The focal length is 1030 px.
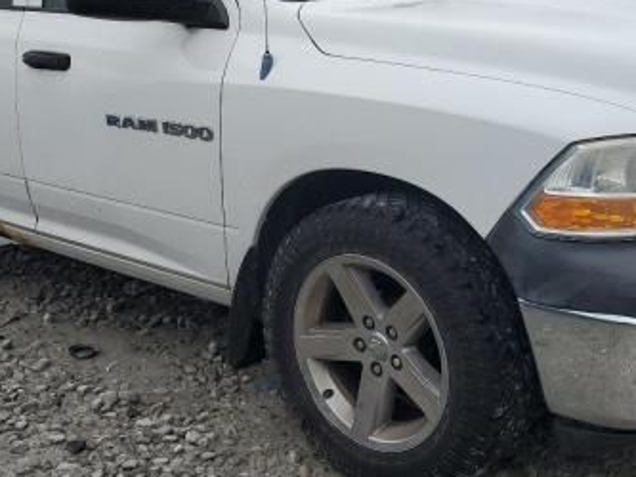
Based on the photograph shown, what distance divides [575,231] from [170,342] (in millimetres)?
2271

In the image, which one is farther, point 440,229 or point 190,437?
point 190,437

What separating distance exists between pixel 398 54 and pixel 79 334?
7.32 feet

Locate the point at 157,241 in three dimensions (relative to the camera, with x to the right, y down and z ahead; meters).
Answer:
(-0.56, 0.01, 3.58)

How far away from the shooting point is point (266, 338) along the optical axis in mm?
3283

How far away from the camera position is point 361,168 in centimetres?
284

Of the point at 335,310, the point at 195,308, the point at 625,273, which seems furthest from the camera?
the point at 195,308

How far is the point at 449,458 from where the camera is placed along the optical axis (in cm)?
282

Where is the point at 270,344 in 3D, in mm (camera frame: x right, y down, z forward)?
(-150, 332, 3247)

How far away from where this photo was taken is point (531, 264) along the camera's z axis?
250 centimetres

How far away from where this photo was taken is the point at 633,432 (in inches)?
102

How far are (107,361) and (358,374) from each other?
1351mm

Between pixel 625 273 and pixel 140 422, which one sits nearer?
pixel 625 273

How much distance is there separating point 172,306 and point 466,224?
90.2 inches

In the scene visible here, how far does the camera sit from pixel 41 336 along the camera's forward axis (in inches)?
175

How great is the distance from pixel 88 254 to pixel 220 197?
2.85ft

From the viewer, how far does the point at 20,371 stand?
4092 mm

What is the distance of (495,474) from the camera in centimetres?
319

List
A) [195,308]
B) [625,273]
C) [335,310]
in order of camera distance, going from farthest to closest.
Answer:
[195,308] > [335,310] > [625,273]

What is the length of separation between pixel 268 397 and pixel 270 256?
2.37 ft

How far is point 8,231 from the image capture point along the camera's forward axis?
4.30m

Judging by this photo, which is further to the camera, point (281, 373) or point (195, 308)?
point (195, 308)

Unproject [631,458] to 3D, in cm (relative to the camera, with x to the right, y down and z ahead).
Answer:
(99, 69, 325)
